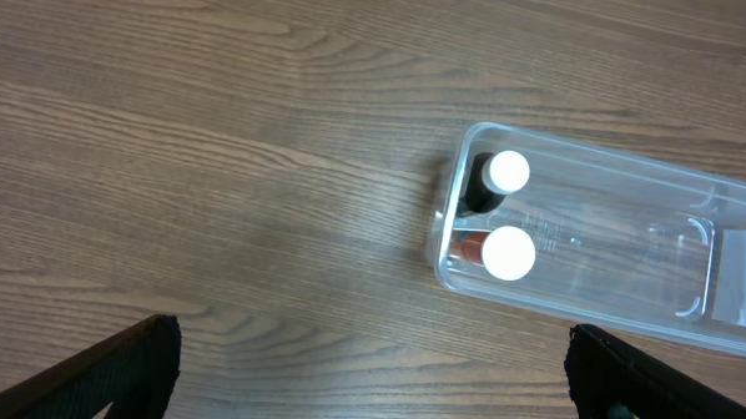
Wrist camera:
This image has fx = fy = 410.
The fingertips would come level with the container located at (646,227) after a forward move of 28.7 centimeters.
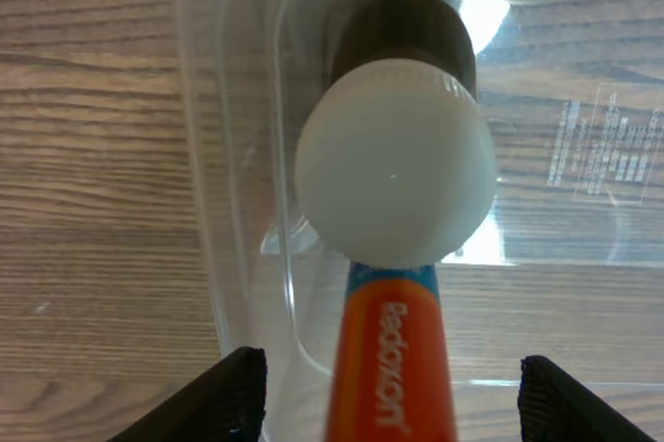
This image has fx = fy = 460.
The fingertips would come level with the container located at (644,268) after a forward move of 10.4 centimeters.
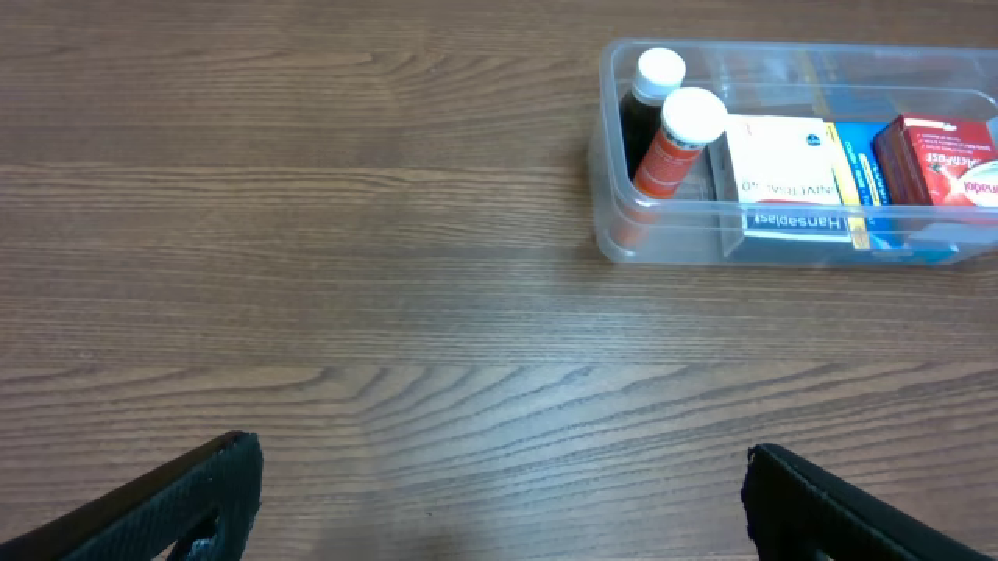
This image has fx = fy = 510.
The fingertips would come level with the dark bottle after a forward move of 25.9 centimeters.
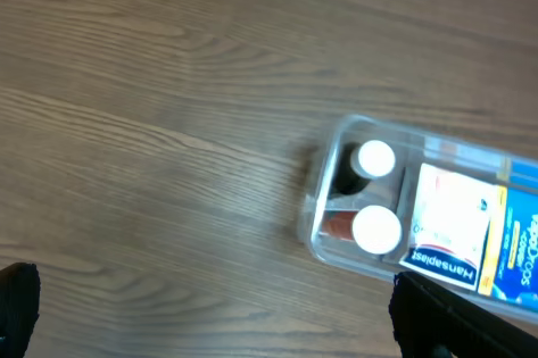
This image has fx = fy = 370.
The fingertips would come level with the container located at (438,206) after a forward move of 23.5 centimeters.
